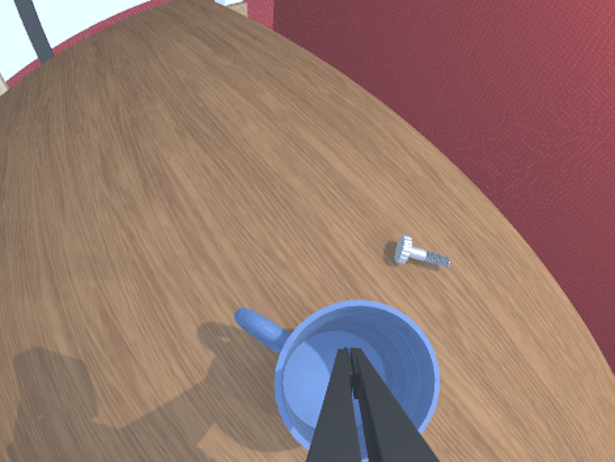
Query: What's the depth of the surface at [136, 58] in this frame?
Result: around 0.391 m
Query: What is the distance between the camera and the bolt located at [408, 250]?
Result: around 0.225 m
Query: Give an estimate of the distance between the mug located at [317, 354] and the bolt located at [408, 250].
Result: around 0.107 m
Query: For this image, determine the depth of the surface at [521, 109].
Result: around 0.387 m
